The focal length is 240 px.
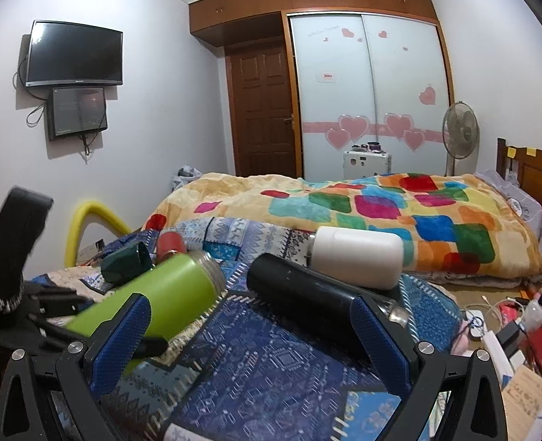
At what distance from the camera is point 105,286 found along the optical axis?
1.151 feet

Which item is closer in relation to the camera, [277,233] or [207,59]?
[277,233]

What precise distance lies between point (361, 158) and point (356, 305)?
1.76 meters

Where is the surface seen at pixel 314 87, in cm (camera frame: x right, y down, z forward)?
(41.5, -119.8, 189.6)

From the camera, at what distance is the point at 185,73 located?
1925 millimetres

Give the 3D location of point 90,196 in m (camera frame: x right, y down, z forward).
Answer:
(-1.067, -0.159, 1.120)

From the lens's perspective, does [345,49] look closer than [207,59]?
Yes

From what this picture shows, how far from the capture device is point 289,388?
18.4 cm

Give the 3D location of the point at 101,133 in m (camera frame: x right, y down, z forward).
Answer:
(-1.044, -0.566, 1.144)

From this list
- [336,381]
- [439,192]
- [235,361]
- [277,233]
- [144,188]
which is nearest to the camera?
[336,381]

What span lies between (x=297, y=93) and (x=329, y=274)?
203.3 cm

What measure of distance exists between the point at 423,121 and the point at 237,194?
1884 mm

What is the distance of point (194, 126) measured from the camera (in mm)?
2185

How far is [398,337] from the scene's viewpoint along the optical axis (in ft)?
0.24

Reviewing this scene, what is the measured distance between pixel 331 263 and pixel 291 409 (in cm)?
19.7

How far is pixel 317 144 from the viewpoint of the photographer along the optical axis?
207.9 cm

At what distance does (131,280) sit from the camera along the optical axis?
35.0 centimetres

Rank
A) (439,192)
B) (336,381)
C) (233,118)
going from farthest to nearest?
(233,118) → (439,192) → (336,381)

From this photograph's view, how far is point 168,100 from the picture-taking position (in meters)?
1.76

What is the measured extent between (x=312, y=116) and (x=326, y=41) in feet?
2.55

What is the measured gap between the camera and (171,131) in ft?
6.05

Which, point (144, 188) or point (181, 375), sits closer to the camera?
point (181, 375)

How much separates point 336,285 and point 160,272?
179mm
